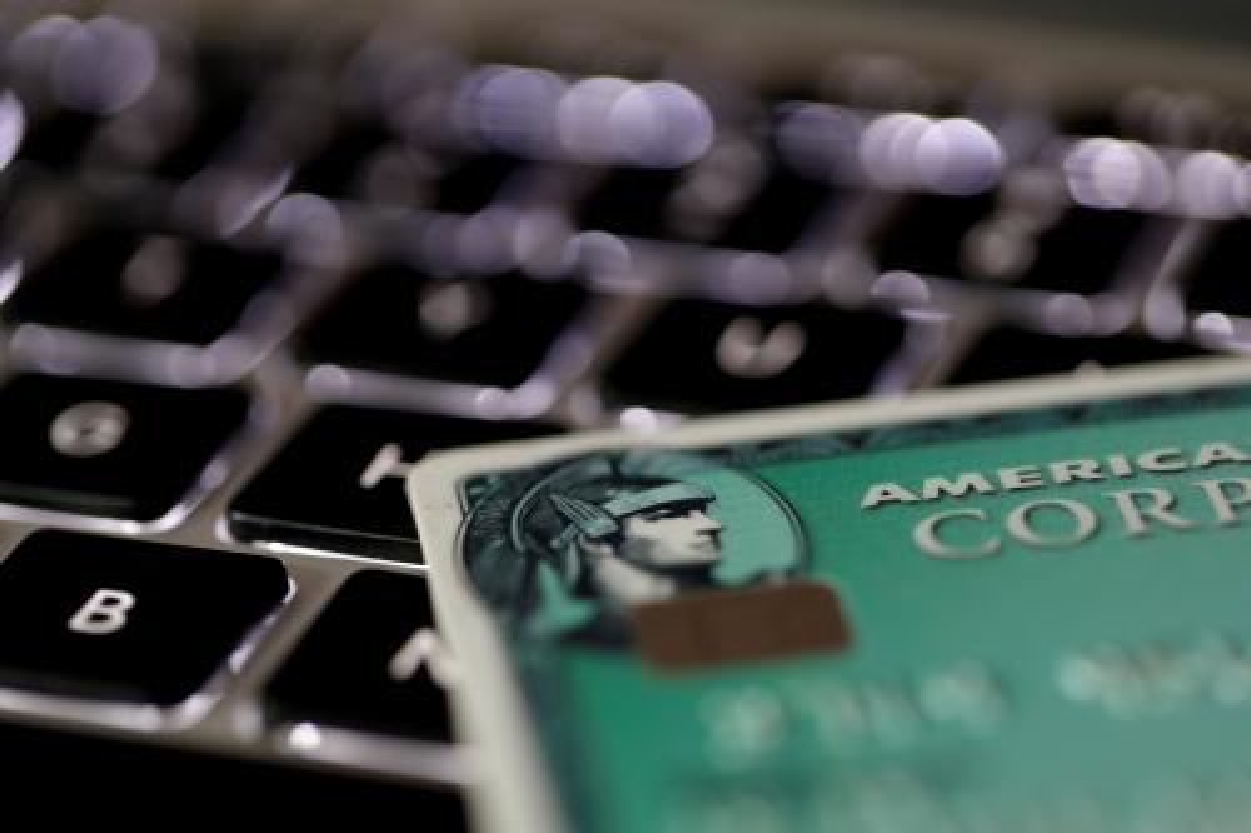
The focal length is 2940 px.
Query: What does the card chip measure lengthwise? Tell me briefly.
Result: Roughly 11mm at its longest.
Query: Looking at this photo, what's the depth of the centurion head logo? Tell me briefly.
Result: Depth: 169mm.
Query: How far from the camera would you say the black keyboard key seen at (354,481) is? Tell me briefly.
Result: 183mm, roughly.
